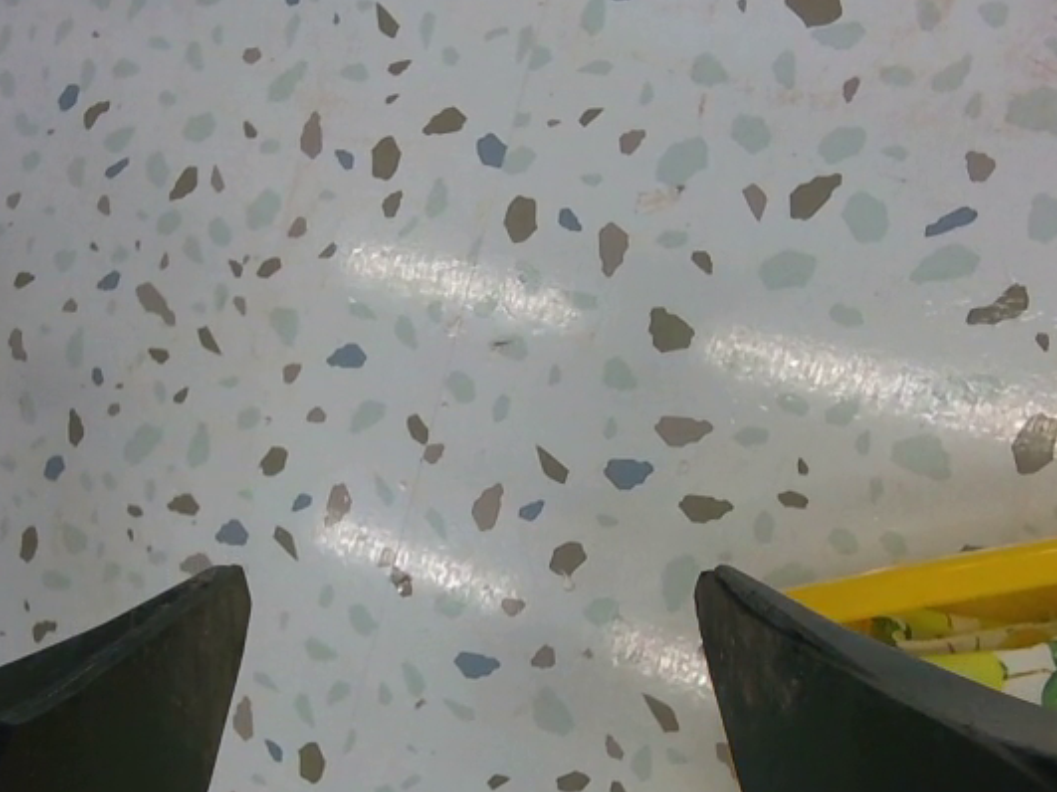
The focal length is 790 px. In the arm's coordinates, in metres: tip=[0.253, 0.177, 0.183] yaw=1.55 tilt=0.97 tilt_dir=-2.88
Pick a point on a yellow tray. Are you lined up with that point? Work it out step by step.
Yellow tray: pixel (1042, 580)
Where the gripper would land, going straight down: (635, 545)
Error right in the image ≈ 0.119 m
Error up in the image ≈ -0.006 m
Image right, in the arm's axes = (cos(yaw), sin(yaw)) = (cos(1.55), sin(1.55)) = (0.021, 1.000)
Image up, in the arm's axes = (-sin(yaw), cos(yaw)) = (-1.000, 0.021)
Move = error right × image right + error up × image up = 0.119 × (0.021, 1.000) + (-0.006) × (-1.000, 0.021) = (0.008, 0.119) m
New position = tip + move = (0.253, 0.177) + (0.008, 0.119) = (0.261, 0.296) m
Length of the move = √(0.008² + 0.119²) = 0.119 m
Lined up (within 0.02 m)? 0.119 ≥ 0.02, so no
